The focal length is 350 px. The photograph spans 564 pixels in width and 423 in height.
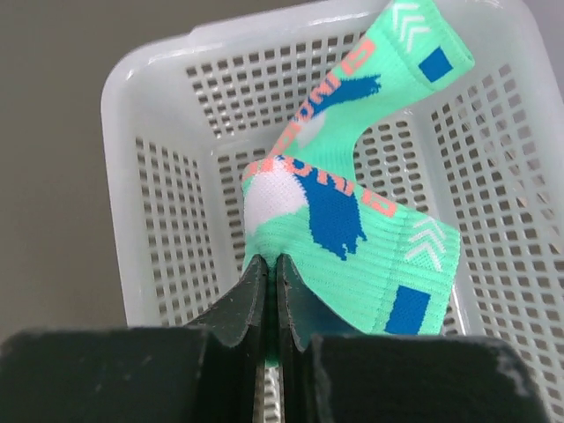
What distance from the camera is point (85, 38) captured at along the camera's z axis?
32.2cm

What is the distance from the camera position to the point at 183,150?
264 mm

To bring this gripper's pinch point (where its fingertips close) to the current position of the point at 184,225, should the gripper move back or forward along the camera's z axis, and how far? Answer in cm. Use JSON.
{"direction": "forward", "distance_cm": 10.5}

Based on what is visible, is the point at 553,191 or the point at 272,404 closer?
the point at 553,191

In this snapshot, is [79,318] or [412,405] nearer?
[412,405]

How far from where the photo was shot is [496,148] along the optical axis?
9.13 inches

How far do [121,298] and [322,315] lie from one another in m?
0.261

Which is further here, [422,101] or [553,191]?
[422,101]

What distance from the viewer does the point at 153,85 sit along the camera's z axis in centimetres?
21.6

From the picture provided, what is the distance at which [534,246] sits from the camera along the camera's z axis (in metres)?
0.221

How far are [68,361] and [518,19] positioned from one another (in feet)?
0.876

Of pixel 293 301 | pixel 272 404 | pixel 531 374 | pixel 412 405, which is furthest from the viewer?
pixel 272 404

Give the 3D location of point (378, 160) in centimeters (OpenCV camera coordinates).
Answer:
(8.3, -4.6, 29.8)

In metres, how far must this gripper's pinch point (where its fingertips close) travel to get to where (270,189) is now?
0.034

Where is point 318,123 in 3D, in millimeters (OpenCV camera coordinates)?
(26, -63, 242)

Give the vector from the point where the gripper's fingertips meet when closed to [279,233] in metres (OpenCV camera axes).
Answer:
(0.003, -0.012, 0.009)

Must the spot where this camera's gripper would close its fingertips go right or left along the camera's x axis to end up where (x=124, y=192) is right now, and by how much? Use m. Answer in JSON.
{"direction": "left", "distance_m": 0.088}

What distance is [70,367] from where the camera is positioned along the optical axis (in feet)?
0.104

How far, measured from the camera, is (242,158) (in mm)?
304

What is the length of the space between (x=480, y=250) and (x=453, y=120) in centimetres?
10.2

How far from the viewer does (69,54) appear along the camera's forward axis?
32.1cm

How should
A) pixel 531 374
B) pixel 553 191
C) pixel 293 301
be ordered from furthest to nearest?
pixel 531 374 > pixel 553 191 > pixel 293 301

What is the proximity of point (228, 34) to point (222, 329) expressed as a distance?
0.188 metres

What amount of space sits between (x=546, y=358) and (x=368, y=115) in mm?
201

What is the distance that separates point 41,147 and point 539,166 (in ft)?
1.278

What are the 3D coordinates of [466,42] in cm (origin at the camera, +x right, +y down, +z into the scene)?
(12.2, -11.4, 22.6)

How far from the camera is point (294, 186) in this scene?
0.166 metres
